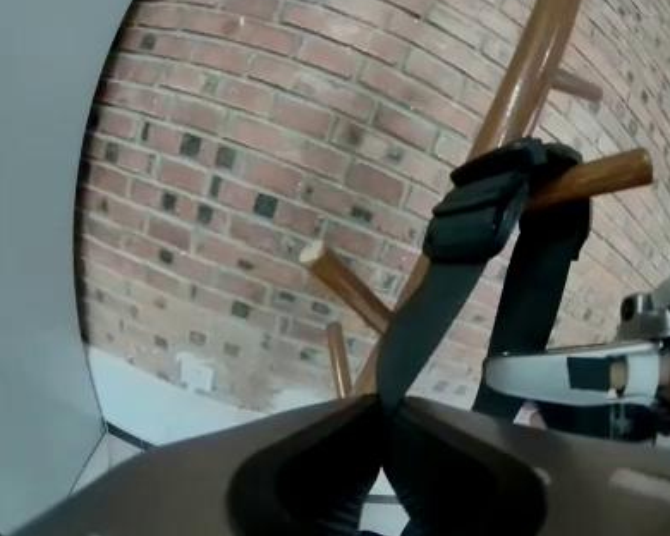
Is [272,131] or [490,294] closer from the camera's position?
[272,131]

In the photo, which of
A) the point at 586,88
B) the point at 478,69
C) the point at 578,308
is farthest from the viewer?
the point at 578,308

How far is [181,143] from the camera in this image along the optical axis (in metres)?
0.444

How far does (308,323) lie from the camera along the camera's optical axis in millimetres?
571

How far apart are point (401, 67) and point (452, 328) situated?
0.572 m

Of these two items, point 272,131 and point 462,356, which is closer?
point 272,131

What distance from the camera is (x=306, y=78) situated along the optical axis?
0.400 meters

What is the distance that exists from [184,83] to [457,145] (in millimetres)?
528

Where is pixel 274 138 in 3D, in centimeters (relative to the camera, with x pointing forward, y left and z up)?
(43.9, 11.4, 23.1)

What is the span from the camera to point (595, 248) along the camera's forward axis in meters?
0.473

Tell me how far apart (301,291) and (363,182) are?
251 millimetres

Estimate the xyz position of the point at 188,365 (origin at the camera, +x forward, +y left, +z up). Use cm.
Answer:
(62.8, 39.1, -25.0)

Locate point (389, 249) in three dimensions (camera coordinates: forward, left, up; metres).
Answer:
(0.505, -0.107, 0.037)

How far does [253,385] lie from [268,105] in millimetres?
641

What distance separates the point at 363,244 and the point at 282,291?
194 millimetres

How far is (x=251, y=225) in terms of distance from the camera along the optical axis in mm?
497

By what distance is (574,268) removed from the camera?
1.629ft

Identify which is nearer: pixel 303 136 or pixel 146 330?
pixel 303 136

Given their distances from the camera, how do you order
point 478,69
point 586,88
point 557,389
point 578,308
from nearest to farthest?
point 557,389, point 586,88, point 478,69, point 578,308

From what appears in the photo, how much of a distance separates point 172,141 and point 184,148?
0.031 meters

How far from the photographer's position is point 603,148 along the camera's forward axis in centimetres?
38.5

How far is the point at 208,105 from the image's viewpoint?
41.9 cm

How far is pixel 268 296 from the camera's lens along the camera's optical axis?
55.0 centimetres
